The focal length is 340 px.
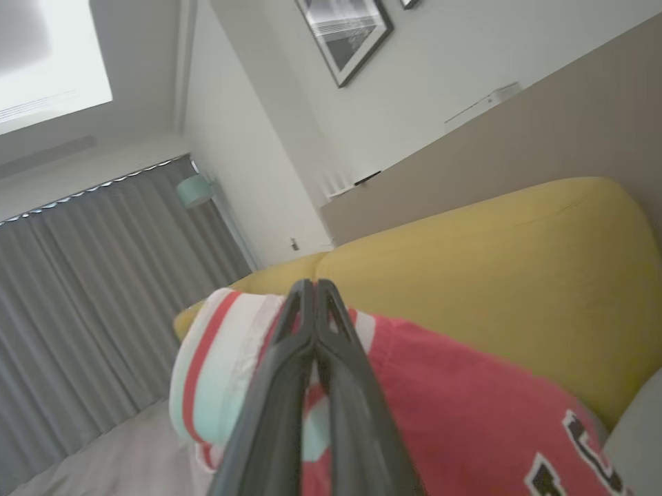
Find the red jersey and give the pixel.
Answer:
[463,399]

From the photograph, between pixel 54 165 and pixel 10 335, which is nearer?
pixel 10 335

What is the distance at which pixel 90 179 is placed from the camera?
3041 mm

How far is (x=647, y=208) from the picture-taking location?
740mm

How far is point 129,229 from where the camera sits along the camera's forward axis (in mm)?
3147

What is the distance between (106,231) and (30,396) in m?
1.545

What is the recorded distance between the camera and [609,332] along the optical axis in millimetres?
623

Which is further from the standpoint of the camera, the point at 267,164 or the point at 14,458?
the point at 14,458

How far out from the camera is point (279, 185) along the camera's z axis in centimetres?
211.6

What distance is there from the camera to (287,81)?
1.916m

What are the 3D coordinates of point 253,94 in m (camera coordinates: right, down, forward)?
(-0.426, -0.845, 1.855)

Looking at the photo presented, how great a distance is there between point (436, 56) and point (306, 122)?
2.773 feet

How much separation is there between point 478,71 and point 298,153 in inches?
38.56

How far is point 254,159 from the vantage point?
2.250 meters

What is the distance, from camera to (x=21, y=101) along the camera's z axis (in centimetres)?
206.3

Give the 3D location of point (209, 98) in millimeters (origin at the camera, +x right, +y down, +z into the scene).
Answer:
(-866, -1070, 2400)

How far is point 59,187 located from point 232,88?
2.118m

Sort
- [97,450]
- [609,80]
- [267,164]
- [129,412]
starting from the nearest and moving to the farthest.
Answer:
[609,80] → [267,164] → [97,450] → [129,412]
